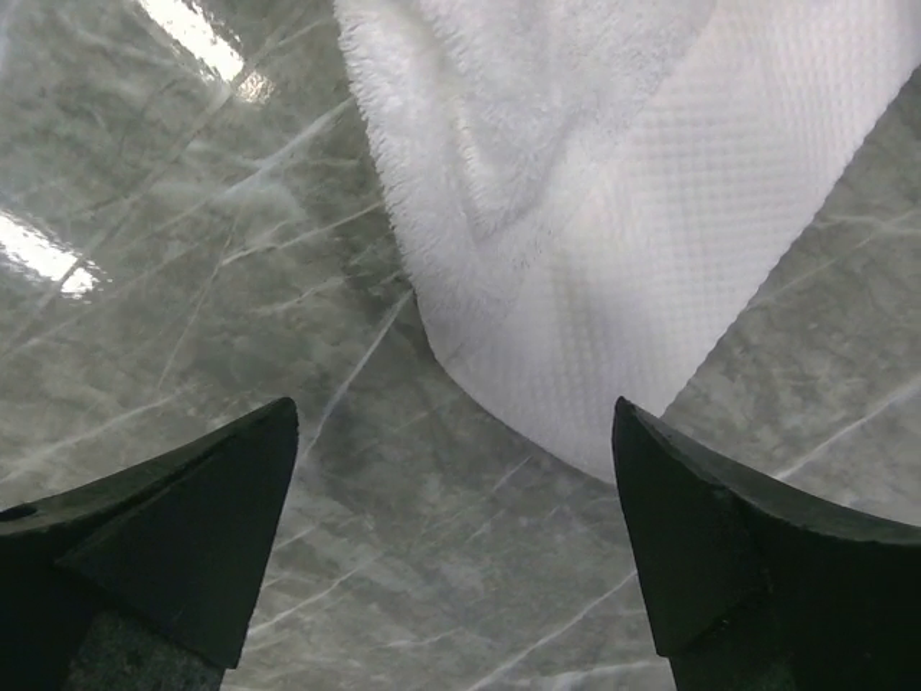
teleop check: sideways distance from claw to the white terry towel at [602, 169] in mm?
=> Right 42 mm.
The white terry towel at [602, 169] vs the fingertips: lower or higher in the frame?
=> Higher.
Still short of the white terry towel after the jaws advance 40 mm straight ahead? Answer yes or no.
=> Yes.
